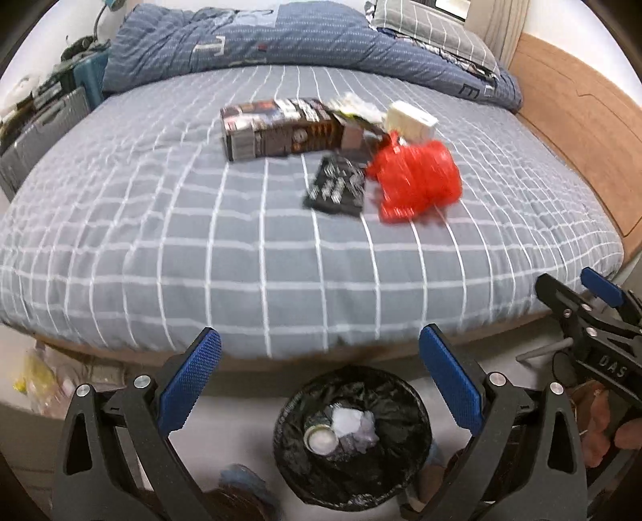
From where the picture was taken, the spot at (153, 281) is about 18.3 cm away.
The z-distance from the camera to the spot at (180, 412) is 6.5 cm.
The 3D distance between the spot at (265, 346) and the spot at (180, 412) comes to 12.9 cm.
